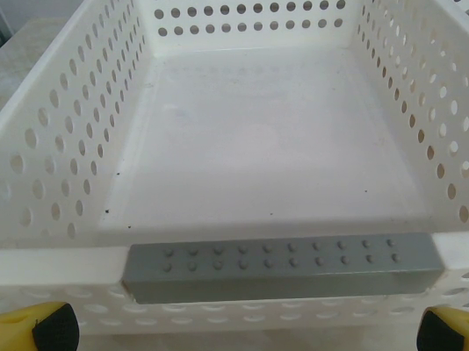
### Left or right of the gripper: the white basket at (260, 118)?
right

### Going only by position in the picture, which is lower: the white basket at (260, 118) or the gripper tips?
the gripper tips

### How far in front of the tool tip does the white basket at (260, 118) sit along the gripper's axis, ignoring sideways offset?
approximately 188 mm

